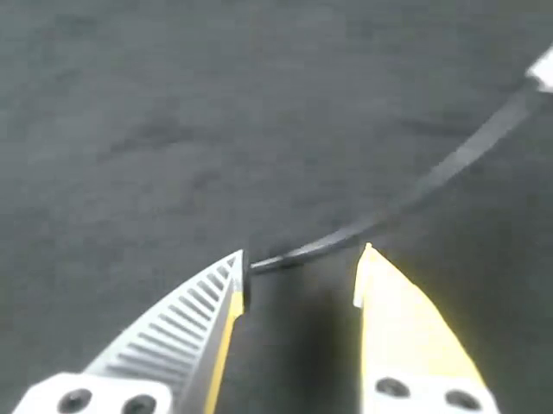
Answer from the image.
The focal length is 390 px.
Operator: Please tell me the depth of point (148, 193) as seen from the camera.
Robot: 14.9 cm
Operator: What's the depth of point (451, 45) in this frame?
Robot: 14.3 cm
Operator: please estimate depth for point (296, 308)
Robot: 15.1 cm
Operator: Guess how far point (192, 233) is from the lens.
Robot: 15.0 cm
Operator: Estimate the distance between the camera and point (454, 103).
Robot: 14.5 cm
